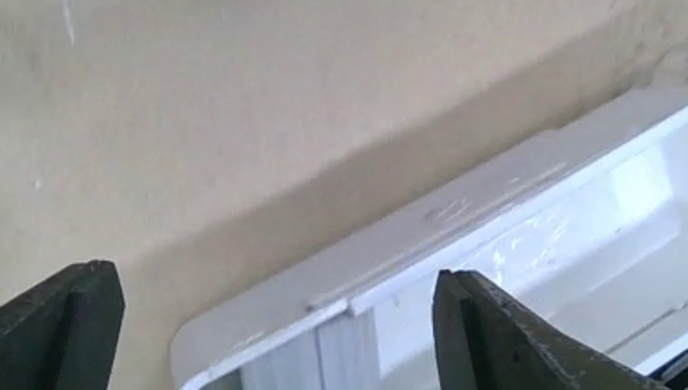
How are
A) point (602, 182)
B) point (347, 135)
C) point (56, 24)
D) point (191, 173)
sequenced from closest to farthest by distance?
point (56, 24) → point (191, 173) → point (347, 135) → point (602, 182)

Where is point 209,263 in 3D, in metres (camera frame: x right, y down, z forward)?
(-0.054, 0.027, 0.306)

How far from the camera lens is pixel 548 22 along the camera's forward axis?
13.76 inches

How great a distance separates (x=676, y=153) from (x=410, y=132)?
0.135m

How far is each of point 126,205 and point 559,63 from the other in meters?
0.203

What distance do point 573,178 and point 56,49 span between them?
0.197 metres

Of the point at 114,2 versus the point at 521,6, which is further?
the point at 521,6

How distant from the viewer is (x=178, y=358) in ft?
0.926

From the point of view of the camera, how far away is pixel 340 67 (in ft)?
1.029

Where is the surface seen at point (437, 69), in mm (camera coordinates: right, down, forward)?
(40, -54, 331)

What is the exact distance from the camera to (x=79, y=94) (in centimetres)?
27.6

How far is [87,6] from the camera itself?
271 mm

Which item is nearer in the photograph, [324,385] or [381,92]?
[324,385]

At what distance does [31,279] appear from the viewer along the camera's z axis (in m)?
0.280

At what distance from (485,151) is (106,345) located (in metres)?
0.239

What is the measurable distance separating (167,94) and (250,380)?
0.358ft

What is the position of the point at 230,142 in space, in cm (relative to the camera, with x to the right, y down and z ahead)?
(-4.5, -2.1, 30.1)

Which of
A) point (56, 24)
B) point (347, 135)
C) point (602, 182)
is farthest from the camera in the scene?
point (602, 182)

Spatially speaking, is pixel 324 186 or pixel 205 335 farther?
pixel 324 186

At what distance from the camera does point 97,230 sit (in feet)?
0.940

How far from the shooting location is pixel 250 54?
0.977 ft

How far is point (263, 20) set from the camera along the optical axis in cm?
29.8

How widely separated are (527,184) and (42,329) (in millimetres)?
227
